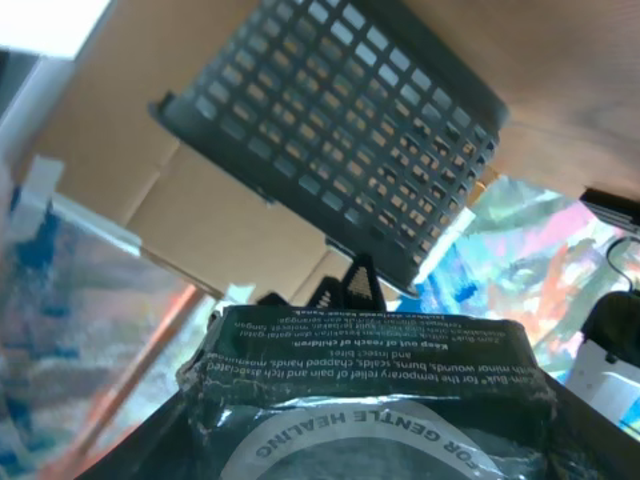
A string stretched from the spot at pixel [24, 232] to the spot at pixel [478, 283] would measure 100.4 cm.
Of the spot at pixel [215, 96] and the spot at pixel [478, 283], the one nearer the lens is the spot at pixel [215, 96].
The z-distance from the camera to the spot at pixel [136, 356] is 97.6 cm.
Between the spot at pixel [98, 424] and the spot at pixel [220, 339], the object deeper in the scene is the spot at pixel [98, 424].
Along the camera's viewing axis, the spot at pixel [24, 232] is 85.1 cm out.
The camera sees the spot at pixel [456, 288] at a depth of 109.1 cm.
